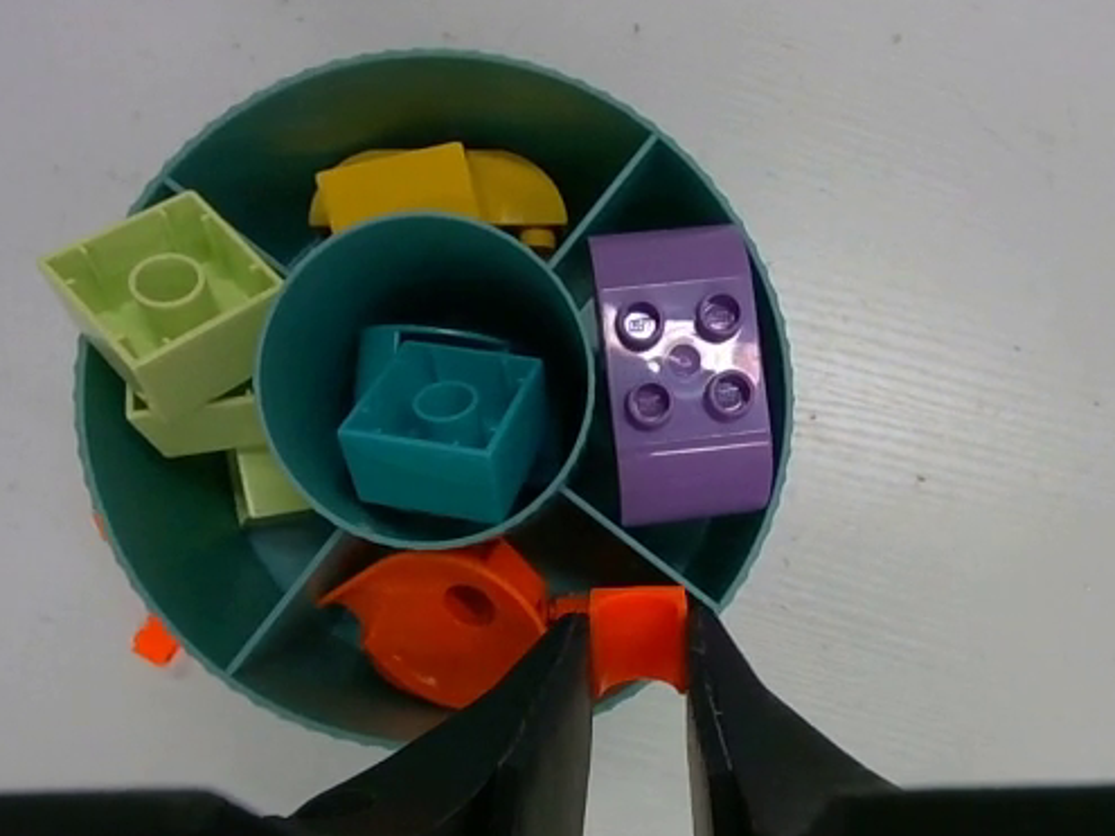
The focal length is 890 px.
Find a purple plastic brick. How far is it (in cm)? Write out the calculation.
Position in the image: (674, 289)
Opposite edges: (668, 230), (701, 517)
Span in the image = sqrt((701 - 668)^2 + (517 - 230)^2) = 289 px
Actual span ≈ 5.9 cm
Depth = focal length * actual span / span in the image = 890 * 5.9 / 289 = 18.2 cm
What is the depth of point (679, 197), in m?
0.200
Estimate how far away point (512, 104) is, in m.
0.203
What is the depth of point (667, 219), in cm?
20.6
